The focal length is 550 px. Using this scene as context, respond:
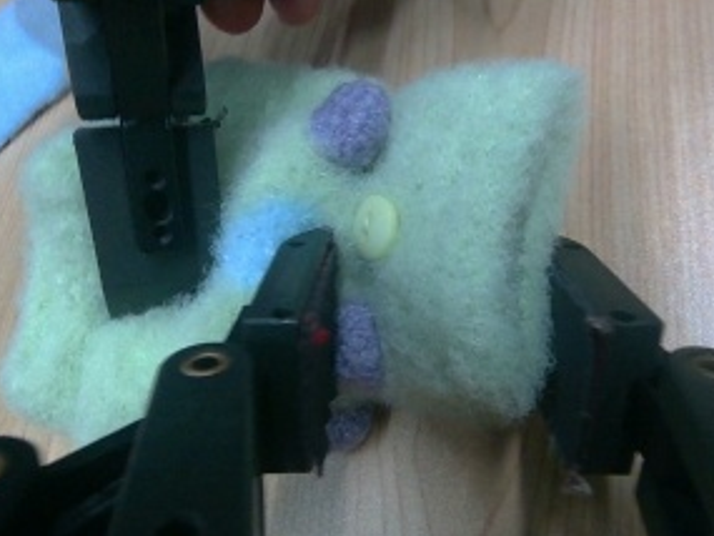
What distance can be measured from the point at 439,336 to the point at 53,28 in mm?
220

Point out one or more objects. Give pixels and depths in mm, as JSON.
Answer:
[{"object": "yellow button", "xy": [374, 224], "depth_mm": 90}]

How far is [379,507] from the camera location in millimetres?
107

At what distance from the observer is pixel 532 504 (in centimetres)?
9.6

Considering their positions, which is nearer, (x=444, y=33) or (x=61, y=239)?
(x=61, y=239)

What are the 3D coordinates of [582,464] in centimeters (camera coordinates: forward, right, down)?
(7.1, 3.0, 2.6)

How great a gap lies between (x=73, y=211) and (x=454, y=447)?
8.5 cm

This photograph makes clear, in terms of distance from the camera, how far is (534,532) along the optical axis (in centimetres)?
9.4

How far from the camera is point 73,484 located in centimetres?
6.2

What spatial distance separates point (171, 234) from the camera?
94mm

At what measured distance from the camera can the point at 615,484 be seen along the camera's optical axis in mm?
92

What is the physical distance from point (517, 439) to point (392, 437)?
0.99 inches

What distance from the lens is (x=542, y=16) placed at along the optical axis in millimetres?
136

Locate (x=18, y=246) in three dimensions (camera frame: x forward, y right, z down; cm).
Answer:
(19.3, -11.8, -0.7)

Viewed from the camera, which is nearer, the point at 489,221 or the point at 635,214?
the point at 489,221

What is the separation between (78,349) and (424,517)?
0.07m

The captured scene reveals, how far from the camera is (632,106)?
0.12 m

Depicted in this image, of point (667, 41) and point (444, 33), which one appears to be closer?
point (667, 41)
